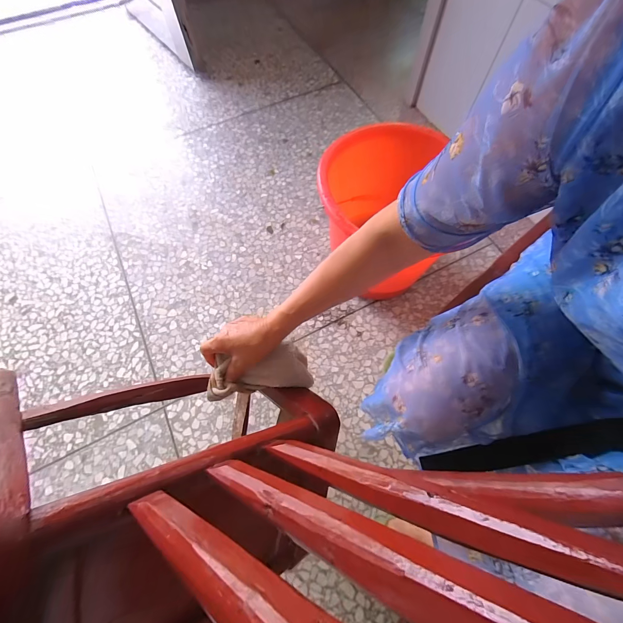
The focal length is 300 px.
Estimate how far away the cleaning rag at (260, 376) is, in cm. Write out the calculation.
Opposite edges: (206, 390), (312, 376)
Actual size ~ 17.0 cm
Size in pixels = sqrt((312 - 206)**2 + (390 - 376)**2) = 107 px
Depth = focal length * actual size / size in pixels = 300 * 17.0 / 107 = 47.7 cm
